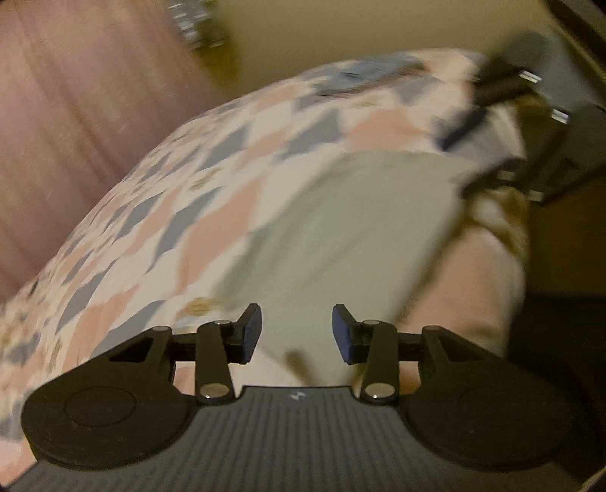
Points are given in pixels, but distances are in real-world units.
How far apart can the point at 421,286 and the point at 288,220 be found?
17.1 cm

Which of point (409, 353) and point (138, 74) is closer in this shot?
point (409, 353)

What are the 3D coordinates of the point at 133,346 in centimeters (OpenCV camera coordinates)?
(-5.7, 3.2, 8.1)

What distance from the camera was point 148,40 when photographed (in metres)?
1.171

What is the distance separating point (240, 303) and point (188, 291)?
3.68 inches

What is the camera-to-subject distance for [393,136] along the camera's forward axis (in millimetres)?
374

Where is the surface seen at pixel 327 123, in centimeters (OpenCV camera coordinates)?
(4.9, -25.2, 51.1)

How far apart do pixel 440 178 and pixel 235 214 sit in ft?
0.887

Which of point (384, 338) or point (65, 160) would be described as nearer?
point (384, 338)

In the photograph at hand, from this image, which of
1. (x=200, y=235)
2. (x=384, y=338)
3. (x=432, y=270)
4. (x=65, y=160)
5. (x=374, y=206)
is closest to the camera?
(x=384, y=338)

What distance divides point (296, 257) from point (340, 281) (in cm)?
5.9

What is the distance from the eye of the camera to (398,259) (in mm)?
226

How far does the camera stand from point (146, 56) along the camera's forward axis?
1208 mm

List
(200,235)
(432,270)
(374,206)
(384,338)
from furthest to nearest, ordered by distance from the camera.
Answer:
(200,235) > (374,206) > (432,270) > (384,338)

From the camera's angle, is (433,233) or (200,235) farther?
(200,235)

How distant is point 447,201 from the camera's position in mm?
245

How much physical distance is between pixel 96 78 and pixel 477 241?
1784 mm

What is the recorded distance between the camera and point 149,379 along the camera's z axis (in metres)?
0.062

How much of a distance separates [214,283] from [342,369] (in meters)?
0.181

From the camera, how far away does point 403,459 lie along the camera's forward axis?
0.132 feet

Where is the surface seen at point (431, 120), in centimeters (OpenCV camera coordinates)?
(20.0, -20.3, 37.0)

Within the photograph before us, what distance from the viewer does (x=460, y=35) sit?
1065 millimetres

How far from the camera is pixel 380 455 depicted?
0.042 metres
